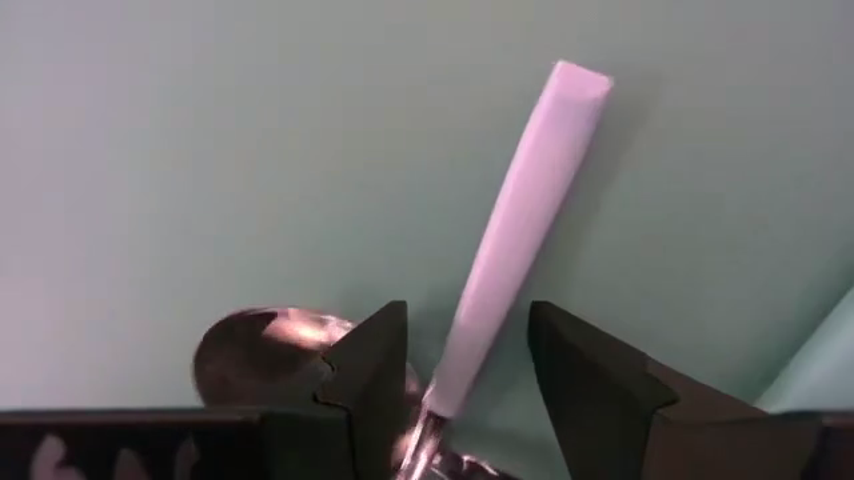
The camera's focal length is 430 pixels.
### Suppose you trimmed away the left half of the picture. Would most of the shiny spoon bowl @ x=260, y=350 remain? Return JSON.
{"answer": "no"}

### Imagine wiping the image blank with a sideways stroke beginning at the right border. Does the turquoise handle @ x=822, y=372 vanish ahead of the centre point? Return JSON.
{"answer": "yes"}

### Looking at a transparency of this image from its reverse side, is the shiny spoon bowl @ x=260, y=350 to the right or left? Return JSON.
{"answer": "right"}

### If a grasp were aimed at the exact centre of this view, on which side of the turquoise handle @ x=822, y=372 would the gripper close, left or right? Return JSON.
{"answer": "left"}

